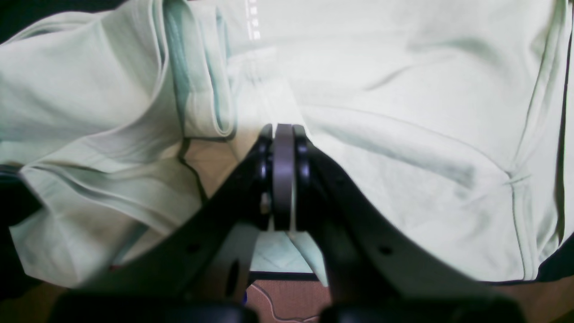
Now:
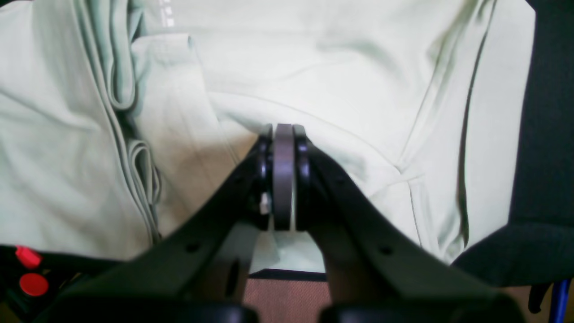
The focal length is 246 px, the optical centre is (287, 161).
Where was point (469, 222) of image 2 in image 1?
[565, 221]
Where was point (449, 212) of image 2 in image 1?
[547, 212]
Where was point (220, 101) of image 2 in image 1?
[314, 115]
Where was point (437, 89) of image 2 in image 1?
[544, 87]
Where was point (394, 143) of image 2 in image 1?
[504, 148]
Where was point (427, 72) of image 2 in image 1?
[534, 69]
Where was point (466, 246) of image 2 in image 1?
[560, 244]
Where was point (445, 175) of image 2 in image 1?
[544, 174]
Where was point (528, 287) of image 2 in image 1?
out of view
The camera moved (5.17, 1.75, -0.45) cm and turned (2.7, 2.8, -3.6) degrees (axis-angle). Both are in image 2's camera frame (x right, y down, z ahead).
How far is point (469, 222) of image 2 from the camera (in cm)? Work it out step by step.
Match in image 1: (565, 221)
Lens distortion: too large to triangulate
Depth by eye ≈ 18.5 cm
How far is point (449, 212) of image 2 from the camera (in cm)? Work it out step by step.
Match in image 1: (547, 212)
Lens distortion: small
With the camera's turn undone = (547, 212) rotated by (-2.7, -2.8, 3.6) degrees = (522, 237)
Parallax in x = 522 - 449 = 73 px
Pixels from centre = 522 - 287 = 235 px
Depth = (focal length * move right - pixels from centre * move ahead) / parallax = (246 * 5.17 - 235 * (-0.45)) / 73 = (1271.82 - (-105.75)) / 73 = 1377.57 / 73 = 18.9 cm
